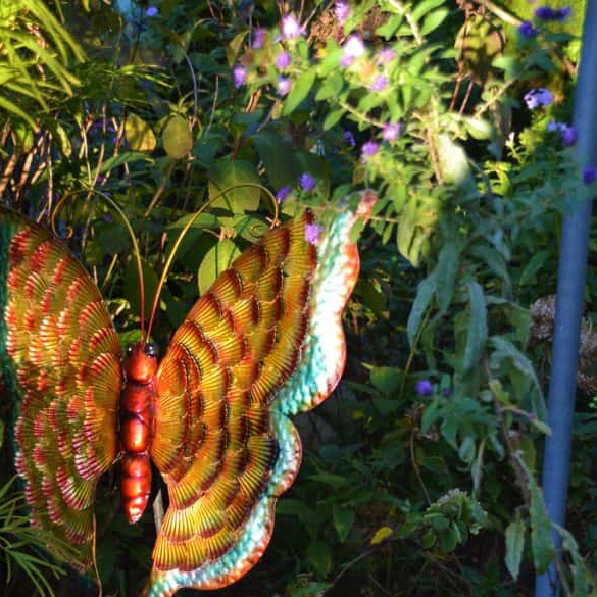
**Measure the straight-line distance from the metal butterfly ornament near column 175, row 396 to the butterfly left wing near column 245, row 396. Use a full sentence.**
The metal butterfly ornament near column 175, row 396 and the butterfly left wing near column 245, row 396 sit about 0.06 meters from each other.

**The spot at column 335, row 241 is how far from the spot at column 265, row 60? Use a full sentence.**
The direct distance between the spot at column 265, row 60 and the spot at column 335, row 241 works out to 0.19 meters.

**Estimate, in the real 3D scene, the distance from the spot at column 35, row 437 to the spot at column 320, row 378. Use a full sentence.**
The spot at column 35, row 437 and the spot at column 320, row 378 sit about 0.25 meters from each other.

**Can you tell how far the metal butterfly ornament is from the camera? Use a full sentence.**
The metal butterfly ornament has a depth from the camera of 1.38 meters.

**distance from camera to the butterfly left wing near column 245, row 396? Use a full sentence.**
The butterfly left wing near column 245, row 396 sits 1.35 meters from the camera.

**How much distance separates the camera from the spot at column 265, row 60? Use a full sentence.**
Seen from the camera, the spot at column 265, row 60 lies at a depth of 1.38 meters.

